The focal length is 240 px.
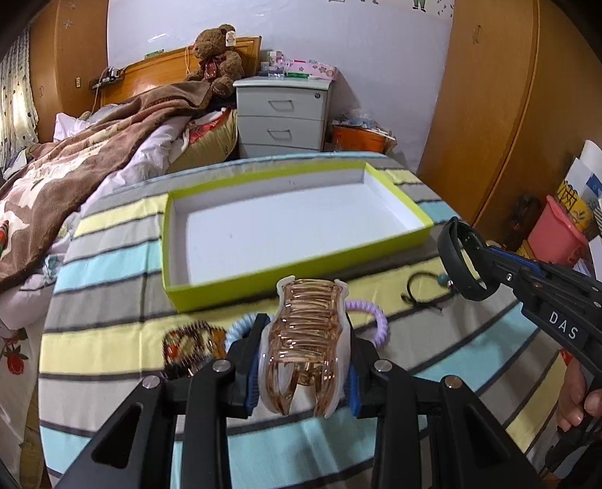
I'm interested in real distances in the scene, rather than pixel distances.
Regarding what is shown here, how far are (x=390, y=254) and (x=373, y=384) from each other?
0.644 feet

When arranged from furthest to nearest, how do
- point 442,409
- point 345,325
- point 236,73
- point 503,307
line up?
point 236,73
point 503,307
point 345,325
point 442,409

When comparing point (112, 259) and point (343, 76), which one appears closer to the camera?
point (112, 259)

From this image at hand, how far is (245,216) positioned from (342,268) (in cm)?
12.6

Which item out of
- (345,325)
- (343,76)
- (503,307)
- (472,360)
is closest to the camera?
(345,325)

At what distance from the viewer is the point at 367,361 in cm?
7.5

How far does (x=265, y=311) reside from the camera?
18.9 cm

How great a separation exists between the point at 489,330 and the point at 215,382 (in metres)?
0.257

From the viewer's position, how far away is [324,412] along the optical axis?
7.0 centimetres

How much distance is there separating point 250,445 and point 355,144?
1.272 metres

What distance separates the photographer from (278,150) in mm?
1029

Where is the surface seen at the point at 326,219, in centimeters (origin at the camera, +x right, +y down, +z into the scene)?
(2.9, -3.0, 27.7)

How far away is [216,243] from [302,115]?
86.2 cm

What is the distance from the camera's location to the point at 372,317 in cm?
19.1

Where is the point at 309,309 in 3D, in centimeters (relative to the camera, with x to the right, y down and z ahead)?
(0.4, 2.6, 9.2)

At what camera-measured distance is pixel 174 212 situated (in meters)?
0.261

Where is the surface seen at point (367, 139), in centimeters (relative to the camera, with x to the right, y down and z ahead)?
(34.8, -55.4, 113.7)

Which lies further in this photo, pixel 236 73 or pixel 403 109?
pixel 403 109

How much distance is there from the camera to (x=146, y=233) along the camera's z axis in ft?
0.800

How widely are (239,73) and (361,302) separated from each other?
3.985 feet

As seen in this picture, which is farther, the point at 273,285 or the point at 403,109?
the point at 403,109

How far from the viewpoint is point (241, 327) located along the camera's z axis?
159 millimetres

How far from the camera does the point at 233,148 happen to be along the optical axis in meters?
0.995
